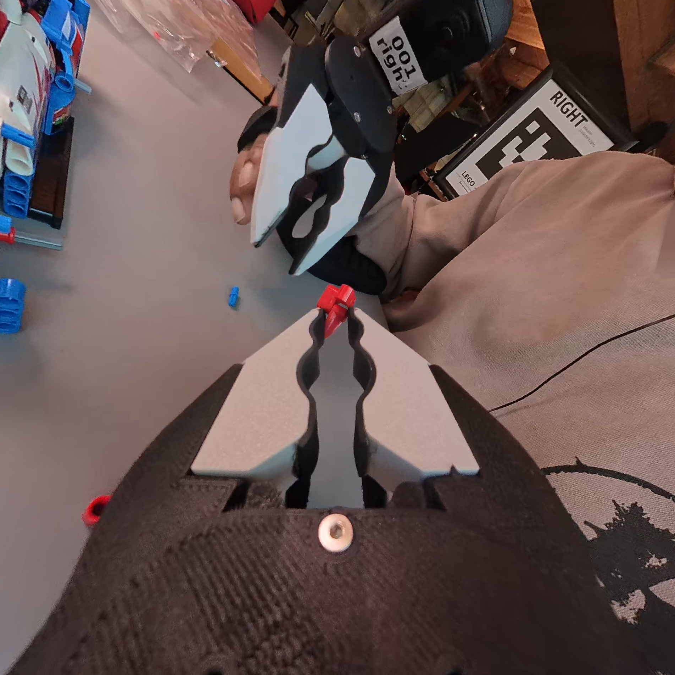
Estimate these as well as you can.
| pixel (15, 50)-pixel (189, 627) closer to camera | pixel (189, 627) |
| pixel (0, 212)-the blue pin at (233, 295) closer to camera | pixel (0, 212) |
| pixel (604, 171)-pixel (5, 325) closer to camera | pixel (5, 325) |
| pixel (243, 82)-pixel (97, 127) closer to camera | pixel (97, 127) |
| direct distance pixel (5, 325)–the blue pin at (233, 295) (centimeters) | 10.8 |
